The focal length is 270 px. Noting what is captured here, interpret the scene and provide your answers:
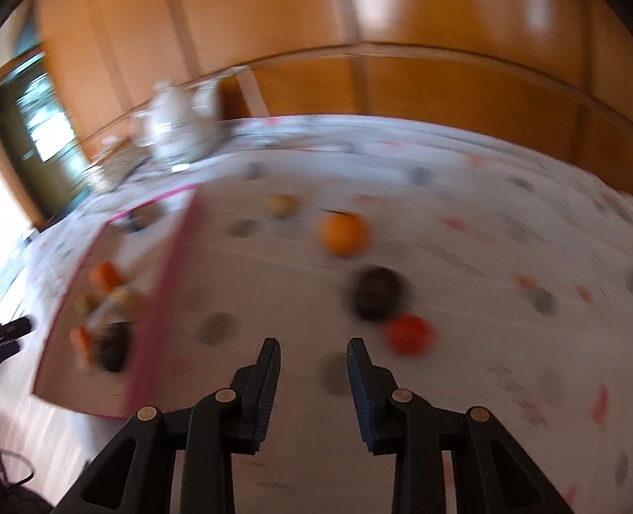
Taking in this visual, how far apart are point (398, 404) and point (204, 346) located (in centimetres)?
16.3

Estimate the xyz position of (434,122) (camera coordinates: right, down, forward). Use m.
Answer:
(0.195, -0.226, 0.367)

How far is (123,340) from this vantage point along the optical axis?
172 mm

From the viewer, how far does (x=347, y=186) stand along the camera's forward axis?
0.308 meters

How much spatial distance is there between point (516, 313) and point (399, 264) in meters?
0.112

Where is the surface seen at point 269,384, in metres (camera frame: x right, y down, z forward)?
(-0.016, 0.044, 0.083)

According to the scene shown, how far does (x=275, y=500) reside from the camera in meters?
0.103

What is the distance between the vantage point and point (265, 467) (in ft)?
0.388

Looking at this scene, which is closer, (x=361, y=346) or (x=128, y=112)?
(x=361, y=346)

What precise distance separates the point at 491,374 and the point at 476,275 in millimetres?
89

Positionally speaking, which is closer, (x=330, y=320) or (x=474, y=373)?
(x=474, y=373)

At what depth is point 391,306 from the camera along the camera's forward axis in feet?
0.564

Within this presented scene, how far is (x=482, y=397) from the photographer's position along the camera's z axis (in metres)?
0.130

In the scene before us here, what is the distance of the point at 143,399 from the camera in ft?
0.458

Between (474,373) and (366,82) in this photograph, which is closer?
(474,373)

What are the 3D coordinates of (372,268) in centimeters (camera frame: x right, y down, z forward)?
(4.1, 0.8, 19.2)

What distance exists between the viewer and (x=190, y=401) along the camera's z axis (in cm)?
15.2

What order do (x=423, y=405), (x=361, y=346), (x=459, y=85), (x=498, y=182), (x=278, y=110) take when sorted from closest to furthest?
(x=423, y=405) < (x=361, y=346) < (x=498, y=182) < (x=459, y=85) < (x=278, y=110)

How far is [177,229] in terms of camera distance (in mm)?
252

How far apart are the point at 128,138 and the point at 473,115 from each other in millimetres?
791

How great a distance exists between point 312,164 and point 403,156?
118 mm

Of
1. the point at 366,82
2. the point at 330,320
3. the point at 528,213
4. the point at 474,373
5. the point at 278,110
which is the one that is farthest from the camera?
the point at 278,110

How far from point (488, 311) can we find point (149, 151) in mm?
826
